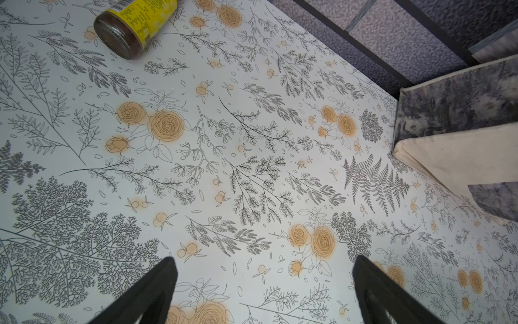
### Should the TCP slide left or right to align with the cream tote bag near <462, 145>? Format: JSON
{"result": "right"}

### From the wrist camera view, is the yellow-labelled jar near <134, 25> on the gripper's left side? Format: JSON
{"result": true}

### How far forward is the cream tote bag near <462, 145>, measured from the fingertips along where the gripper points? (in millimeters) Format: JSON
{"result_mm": 199}

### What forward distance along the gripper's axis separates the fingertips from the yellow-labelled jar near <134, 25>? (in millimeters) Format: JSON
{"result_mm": 180}

